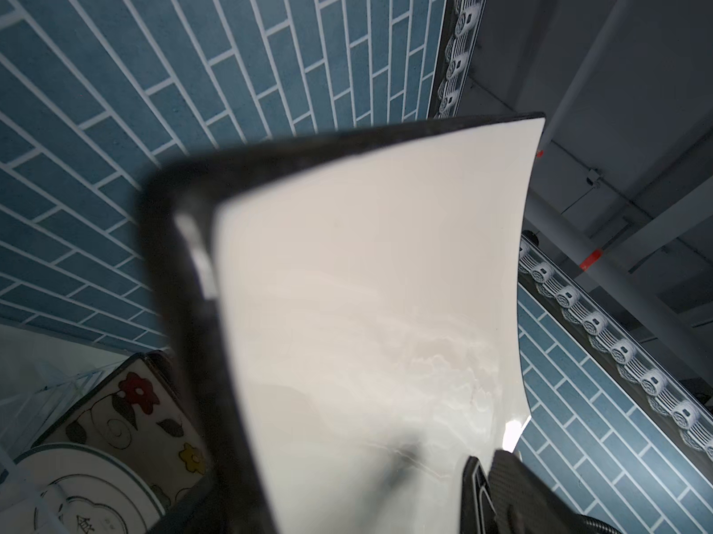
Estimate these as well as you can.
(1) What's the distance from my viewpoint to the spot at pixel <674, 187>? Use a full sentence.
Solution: The camera's distance to the spot at pixel <674, 187> comes out to 7.0 ft.
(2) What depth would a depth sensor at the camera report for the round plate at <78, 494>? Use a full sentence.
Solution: In camera coordinates, the round plate at <78, 494> has a depth of 0.9 ft.
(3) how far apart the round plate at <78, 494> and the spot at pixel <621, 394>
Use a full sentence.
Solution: Measured point to point, the round plate at <78, 494> and the spot at pixel <621, 394> are 3.0 ft apart.
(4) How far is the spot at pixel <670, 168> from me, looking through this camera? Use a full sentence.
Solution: The distance from the camera to the spot at pixel <670, 168> is 6.9 ft.
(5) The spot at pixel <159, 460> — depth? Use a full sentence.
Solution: The estimated depth of the spot at pixel <159, 460> from the camera is 1.0 ft.
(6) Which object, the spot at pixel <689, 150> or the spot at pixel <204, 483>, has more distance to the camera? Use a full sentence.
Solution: Of the pair the spot at pixel <689, 150> and the spot at pixel <204, 483>, the one farther out is the spot at pixel <689, 150>.
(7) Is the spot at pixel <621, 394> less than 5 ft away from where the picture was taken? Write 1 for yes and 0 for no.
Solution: 1
